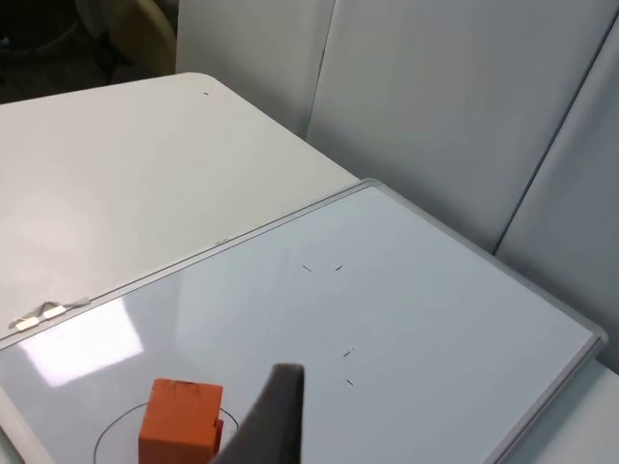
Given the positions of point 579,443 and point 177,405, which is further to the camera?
point 579,443

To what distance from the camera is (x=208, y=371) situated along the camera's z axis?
573 mm

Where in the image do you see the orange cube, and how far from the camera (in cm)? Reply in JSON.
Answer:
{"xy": [182, 411], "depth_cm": 41.7}

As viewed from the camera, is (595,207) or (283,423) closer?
(283,423)

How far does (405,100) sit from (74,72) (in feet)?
6.915

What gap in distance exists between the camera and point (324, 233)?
2.566 feet

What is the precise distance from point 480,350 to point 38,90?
2.257m

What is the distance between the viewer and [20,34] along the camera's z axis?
255.3cm

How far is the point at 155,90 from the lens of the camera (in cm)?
101.3

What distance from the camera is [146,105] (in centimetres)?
96.5

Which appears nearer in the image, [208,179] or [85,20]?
[208,179]

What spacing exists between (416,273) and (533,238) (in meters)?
0.172

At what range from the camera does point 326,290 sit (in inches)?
27.35

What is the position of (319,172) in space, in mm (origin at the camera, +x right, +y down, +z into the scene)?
(17, -119, 912)

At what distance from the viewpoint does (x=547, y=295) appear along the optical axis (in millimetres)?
771

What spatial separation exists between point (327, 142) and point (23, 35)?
2126mm

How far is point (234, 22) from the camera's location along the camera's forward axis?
3.577ft

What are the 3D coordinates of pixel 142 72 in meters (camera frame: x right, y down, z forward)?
(-0.621, -0.659, 2.220)
